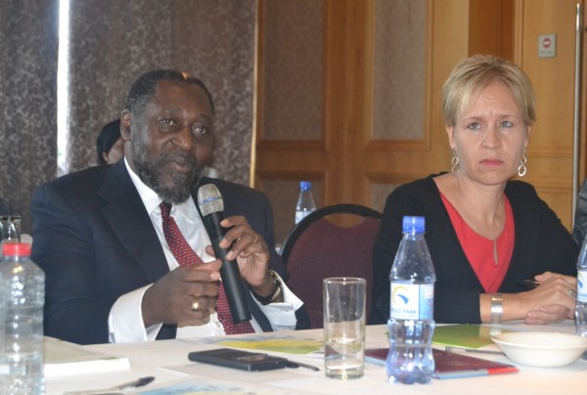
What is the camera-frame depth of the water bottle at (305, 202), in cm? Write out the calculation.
Edge pixels: (301, 180), (298, 222)
Actual size across the view ≈ 13.5 cm
Size in pixels = √((301 − 298)² + (222 − 180)²) = 42 px
Focal length ≈ 1930 px
Depth = focal length × actual size ÷ size in pixels = 1930 × 13.5 ÷ 42 = 620.4 cm
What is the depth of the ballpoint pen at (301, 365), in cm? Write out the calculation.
Edge pixels: (286, 363), (319, 370)
Actual size across the view ≈ 4.4 cm
Size in pixels = √((319 − 286)² + (370 − 363)²) = 34 px
Depth = focal length × actual size ÷ size in pixels = 1930 × 4.4 ÷ 34 = 249.8 cm
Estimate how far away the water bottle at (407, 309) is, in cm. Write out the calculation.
Edge pixels: (412, 215), (409, 384)
Actual size across the view ≈ 21.8 cm
Size in pixels = √((412 − 409)² + (384 − 215)²) = 169 px
Depth = focal length × actual size ÷ size in pixels = 1930 × 21.8 ÷ 169 = 249.0 cm
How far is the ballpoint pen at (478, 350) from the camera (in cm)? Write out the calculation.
Edge pixels: (444, 348), (503, 352)
Actual size across the view ≈ 8.1 cm
Size in pixels = √((503 − 444)² + (352 − 348)²) = 59 px
Depth = focal length × actual size ÷ size in pixels = 1930 × 8.1 ÷ 59 = 265.0 cm
